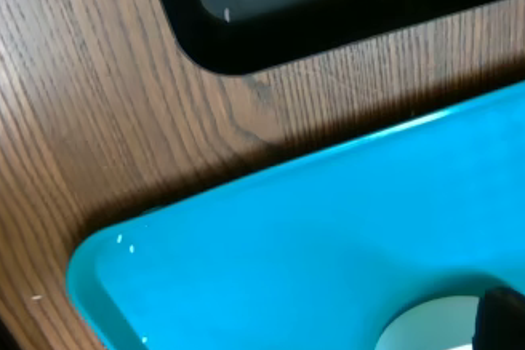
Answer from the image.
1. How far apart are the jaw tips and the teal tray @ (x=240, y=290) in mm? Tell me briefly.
The gap is 245 mm.
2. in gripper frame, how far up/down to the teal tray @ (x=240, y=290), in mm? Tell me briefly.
The gripper should go 168 mm down.
